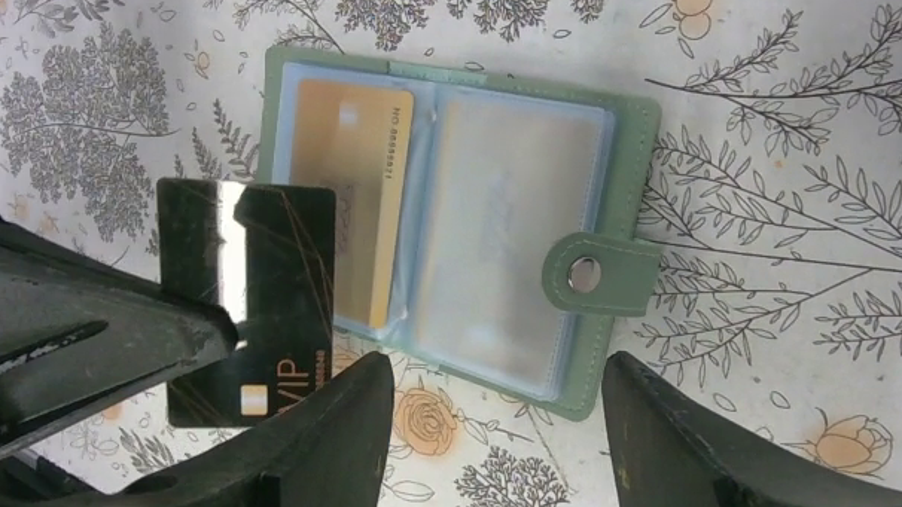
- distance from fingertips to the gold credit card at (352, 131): 4.9 inches
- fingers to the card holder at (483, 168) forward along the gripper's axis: 3.2 inches
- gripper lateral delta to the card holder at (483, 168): left 0.2 inches
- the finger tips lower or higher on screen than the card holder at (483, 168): lower
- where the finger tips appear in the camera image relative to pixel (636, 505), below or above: above
